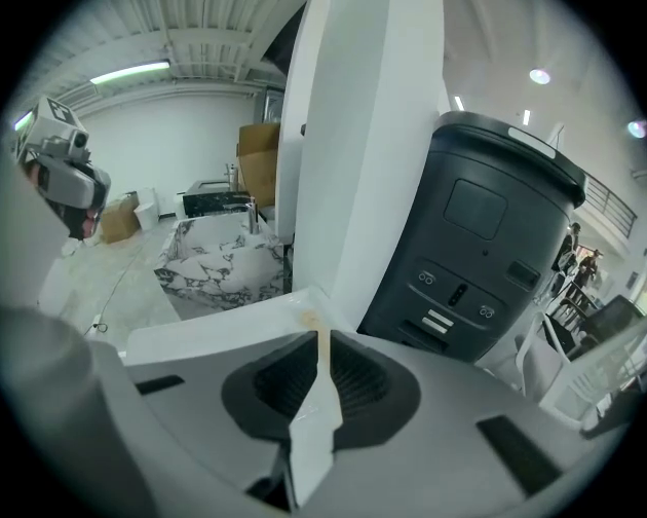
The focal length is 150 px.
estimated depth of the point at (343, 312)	0.482 meters.
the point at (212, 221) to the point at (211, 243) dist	0.129 meters.
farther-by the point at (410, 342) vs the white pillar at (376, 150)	0.319 meters.
